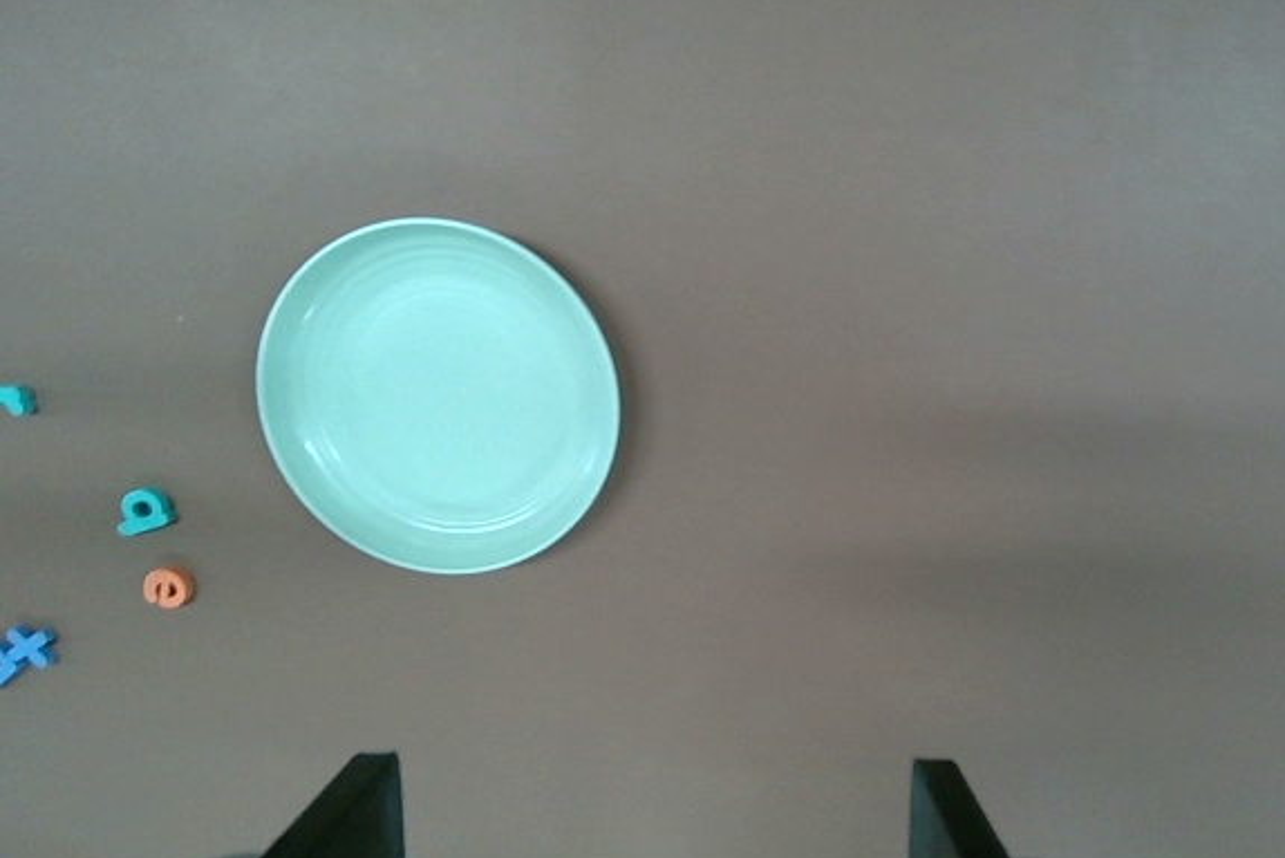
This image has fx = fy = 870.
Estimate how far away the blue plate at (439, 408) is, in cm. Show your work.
Real span ≈ 19.8 cm
Edges: (258, 395), (616, 395)
Apparent span = 616 − 258 = 358 px
Depth = focal length × real span / apparent span = 870 × 19.8 / 358 = 48.1 cm
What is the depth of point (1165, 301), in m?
0.48
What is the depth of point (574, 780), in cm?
56.7
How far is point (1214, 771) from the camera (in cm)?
55.5
